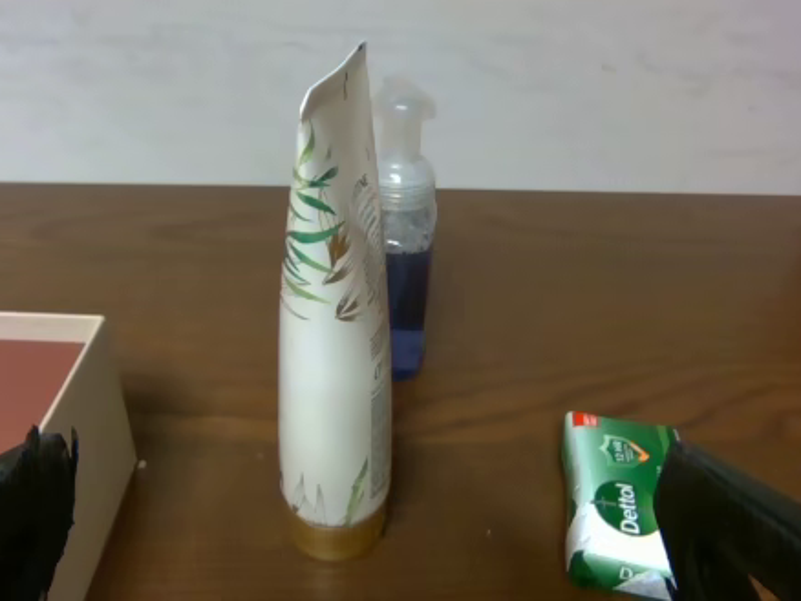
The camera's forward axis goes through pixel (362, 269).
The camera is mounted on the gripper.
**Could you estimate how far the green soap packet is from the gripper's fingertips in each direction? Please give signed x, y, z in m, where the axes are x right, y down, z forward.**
(0.111, 0.075, 0.157)

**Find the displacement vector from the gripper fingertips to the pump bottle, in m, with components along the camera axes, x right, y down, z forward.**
(0.024, -0.023, 0.240)

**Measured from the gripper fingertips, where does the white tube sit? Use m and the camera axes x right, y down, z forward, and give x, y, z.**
(-0.010, -0.008, 0.112)

